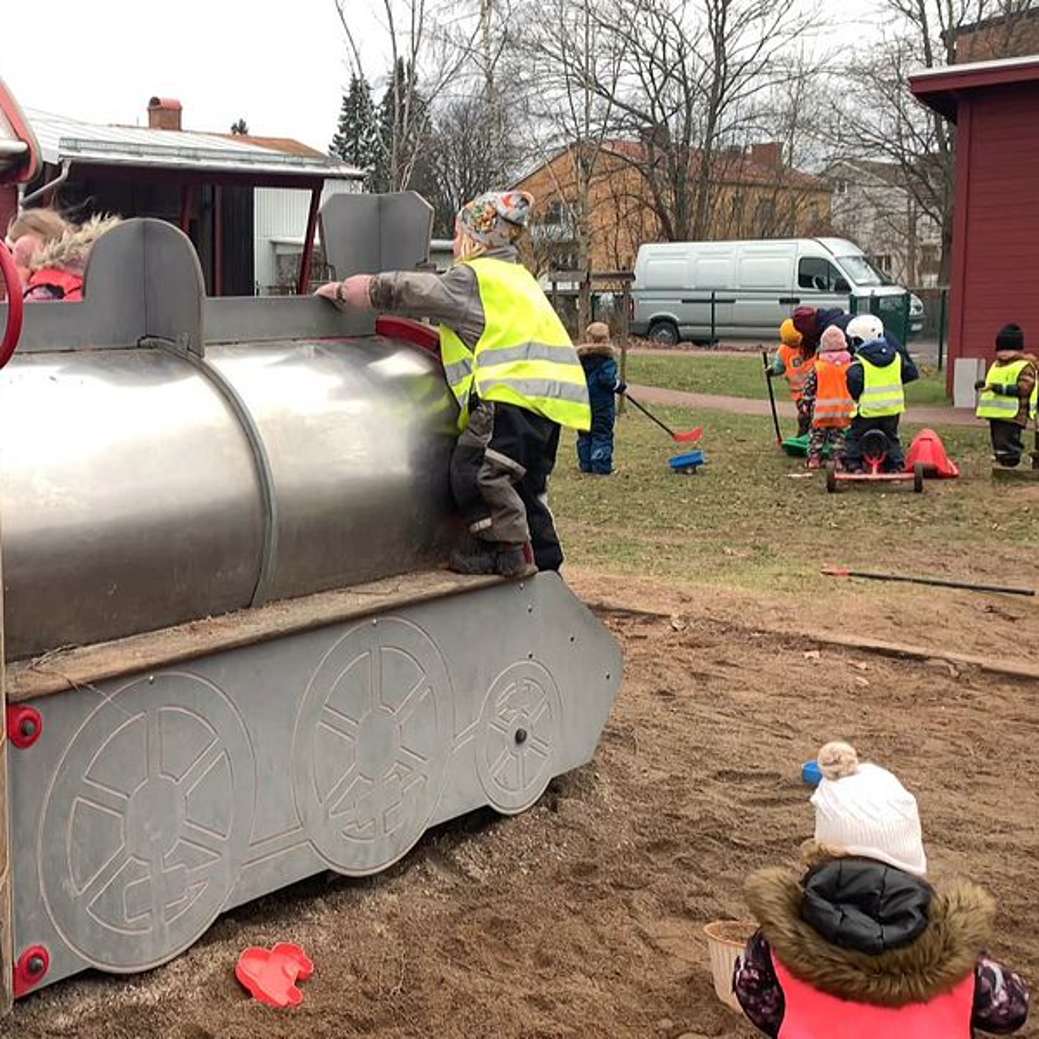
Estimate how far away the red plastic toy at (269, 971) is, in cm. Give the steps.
Endpoints: (234, 971), (313, 971)
True span ≈ 19.3 cm
Span in pixels = 313 - 234 = 79 px
Focal length ≈ 1440 px
Depth = focal length * true span / span in pixels = 1440 * 19.3 / 79 = 351.8 cm
